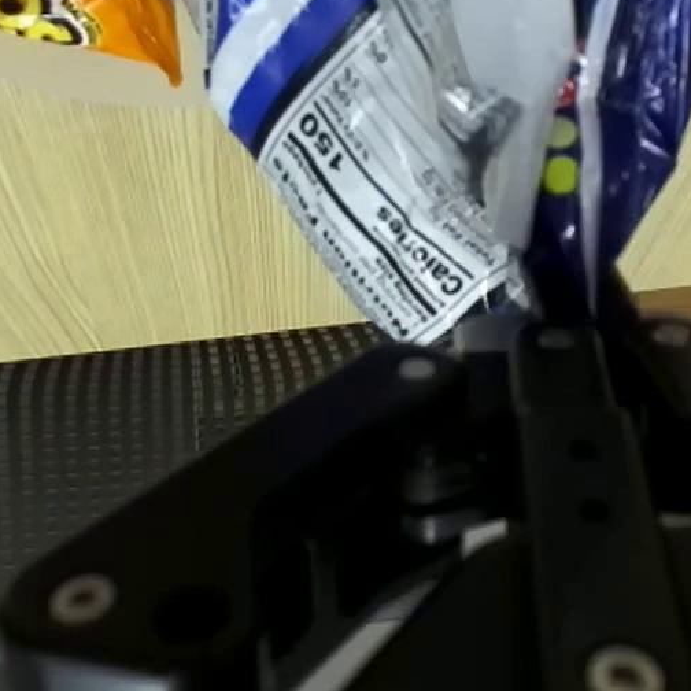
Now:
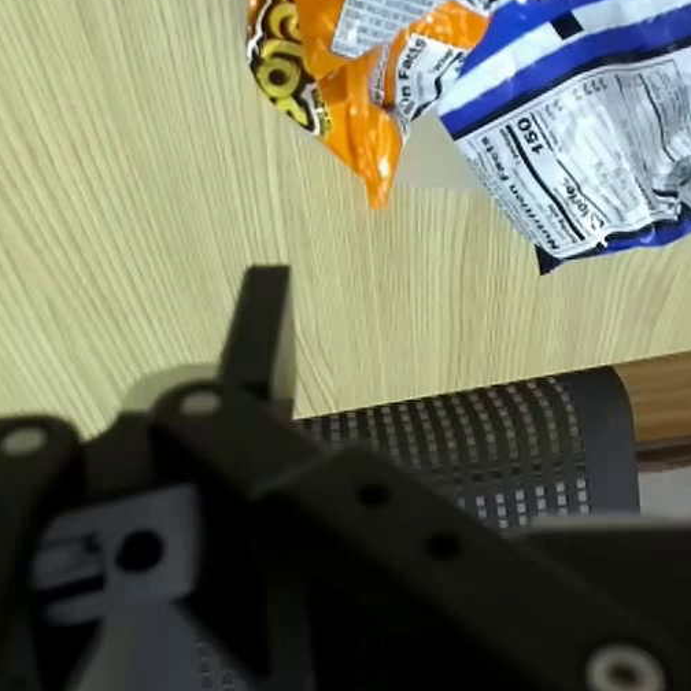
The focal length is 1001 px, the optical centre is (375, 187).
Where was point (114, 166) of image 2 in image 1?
out of view
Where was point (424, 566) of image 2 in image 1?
on the gripper
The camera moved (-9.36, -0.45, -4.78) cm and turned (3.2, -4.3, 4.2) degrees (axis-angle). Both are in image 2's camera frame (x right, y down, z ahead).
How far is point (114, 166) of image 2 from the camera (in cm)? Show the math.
Match in image 1: out of view, so can't triangulate
Estimated depth ≈ 46.9 cm
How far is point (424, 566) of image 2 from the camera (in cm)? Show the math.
Match in image 1: it moves with the camera, so can't triangulate
Estimated depth ≈ 8.1 cm
